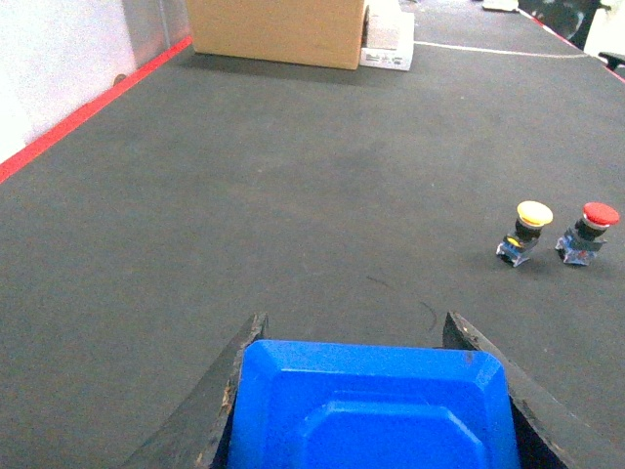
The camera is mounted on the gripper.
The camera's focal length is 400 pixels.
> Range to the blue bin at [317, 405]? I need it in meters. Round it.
Roughly 0.06 meters
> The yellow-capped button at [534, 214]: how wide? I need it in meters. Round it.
Roughly 0.04 meters
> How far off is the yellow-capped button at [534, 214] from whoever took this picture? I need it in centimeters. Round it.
Roughly 46 centimeters
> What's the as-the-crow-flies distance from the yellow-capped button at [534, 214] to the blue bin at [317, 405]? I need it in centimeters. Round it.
Roughly 47 centimeters
